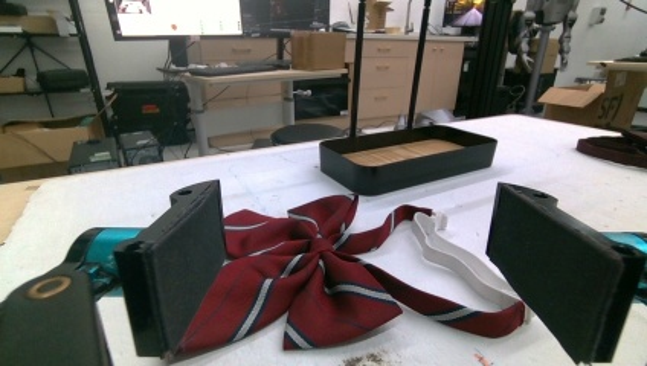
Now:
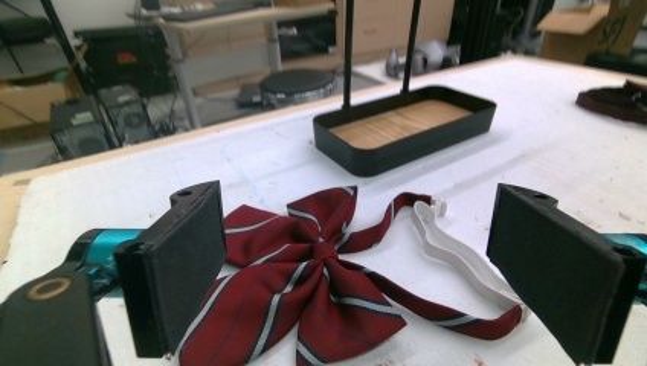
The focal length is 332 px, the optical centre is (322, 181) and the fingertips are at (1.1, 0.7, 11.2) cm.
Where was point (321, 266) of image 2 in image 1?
[317, 258]
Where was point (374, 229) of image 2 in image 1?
[374, 233]
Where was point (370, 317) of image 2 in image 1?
[364, 303]
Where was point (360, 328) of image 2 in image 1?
[353, 313]
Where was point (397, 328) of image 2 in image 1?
[392, 315]
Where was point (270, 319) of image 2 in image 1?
[260, 301]
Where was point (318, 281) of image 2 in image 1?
[312, 270]
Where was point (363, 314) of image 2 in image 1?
[358, 300]
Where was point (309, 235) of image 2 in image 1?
[307, 233]
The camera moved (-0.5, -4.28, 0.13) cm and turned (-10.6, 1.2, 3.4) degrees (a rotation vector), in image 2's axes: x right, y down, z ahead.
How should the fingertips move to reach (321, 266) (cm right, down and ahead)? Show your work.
Match in image 1: (317, 258)
Lens distortion: small
Without the rotation = (317, 258) rotated by (10.6, -1.2, -3.4) degrees = (313, 196)
Disparity in y = 196 - 266 = -70 px
Pixels from centre = 196 - 181 = 15 px
Depth = (focal length * move down - pixels from centre * move ahead) / disparity = (332 * (-4.28) - 15 * 0.13) / (-70) = (-1420.96 - 1.95) / (-70) = -1422.91 / (-70) = 20.3 cm
Right of the camera = (x - centre x) * depth / focal length = (321 - 322) * 20.3 / 332 = -0.1 cm
Down from the camera = (y - centre y) * depth / focal length = (266 - 181) * 20.3 / 332 = 5.2 cm
From the fingertips = (right, down, depth) - fingertips = (-0.1, 5.2, 20.3) - (1.1, 0.7, 11.2) = (-1.2, 4.5, 9.1) cm
Would the fingertips close on that exact spot? no
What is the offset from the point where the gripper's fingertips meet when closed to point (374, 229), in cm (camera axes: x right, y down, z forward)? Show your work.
Match in image 1: (374, 233)
Lens distortion: small
Without the rotation = (374, 233) rotated by (10.6, -1.2, -3.4) degrees = (367, 168)
Disparity in y = 168 - 229 = -61 px
Pixels from centre = 168 - 181 = -13 px
Depth = (focal length * move down - pixels from centre * move ahead) / disparity = (332 * (-4.28) - (-13) * 0.13) / (-61) = (-1420.96 - (-1.69)) / (-61) = -1419.27 / (-61) = 23.3 cm
Right of the camera = (x - centre x) * depth / focal length = (374 - 322) * 23.3 / 332 = 3.6 cm
Down from the camera = (y - centre y) * depth / focal length = (229 - 181) * 23.3 / 332 = 3.4 cm
From the fingertips = (right, down, depth) - fingertips = (3.6, 3.4, 23.3) - (1.1, 0.7, 11.2) = (2.5, 2.7, 12.1) cm
Would the fingertips close on that exact spot? no
